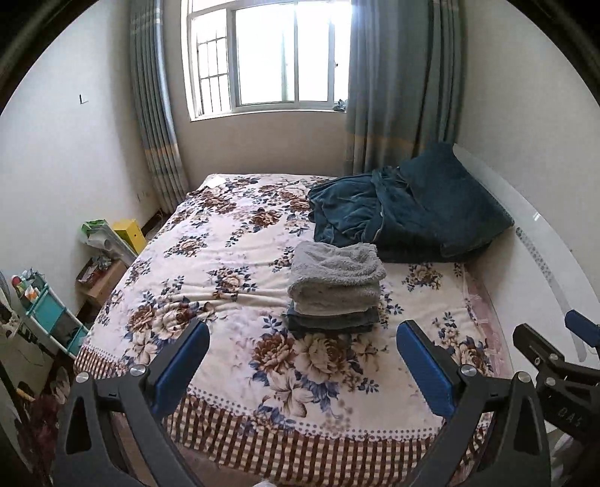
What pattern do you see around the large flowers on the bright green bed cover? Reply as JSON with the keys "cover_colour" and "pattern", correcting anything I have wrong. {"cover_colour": "not bright green; it is a pale cream or pinkish white", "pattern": "smaller sprigs of dark blue leaves and flowers"}
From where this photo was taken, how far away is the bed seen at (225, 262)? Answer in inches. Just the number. 41.9
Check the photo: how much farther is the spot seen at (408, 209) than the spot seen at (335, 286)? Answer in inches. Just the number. 15.8
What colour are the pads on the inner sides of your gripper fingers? Dark blue
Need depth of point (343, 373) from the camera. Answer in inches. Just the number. 26.8
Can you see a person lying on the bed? No, nobody is lying on the bed.
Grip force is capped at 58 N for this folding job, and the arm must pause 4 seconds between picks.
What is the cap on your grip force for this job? My grip force is capped at 58 N.
